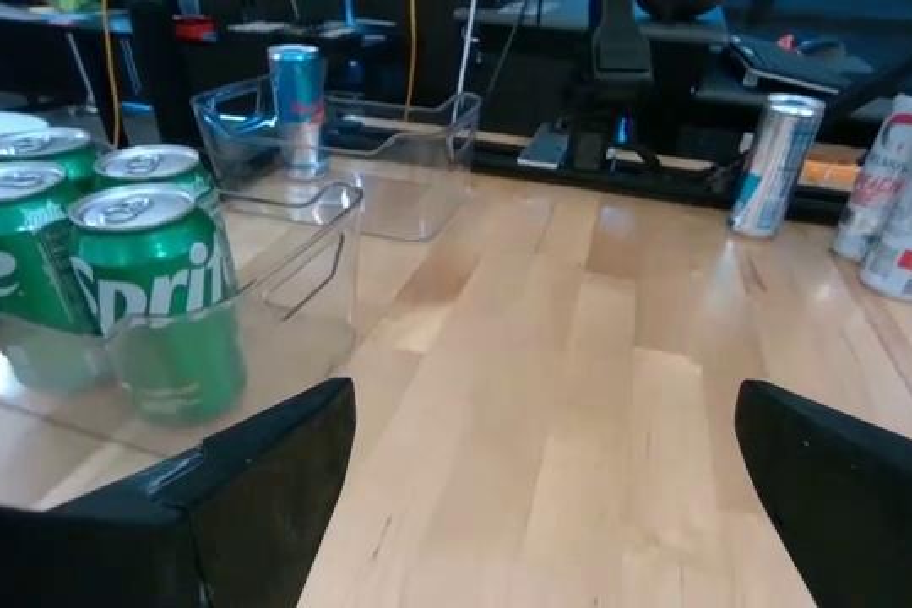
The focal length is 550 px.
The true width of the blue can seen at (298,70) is 4.6 centimeters.
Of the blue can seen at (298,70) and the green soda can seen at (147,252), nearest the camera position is the green soda can.
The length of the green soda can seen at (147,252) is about 13.0 centimeters.
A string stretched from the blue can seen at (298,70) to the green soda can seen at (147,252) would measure 35.2 centimeters.
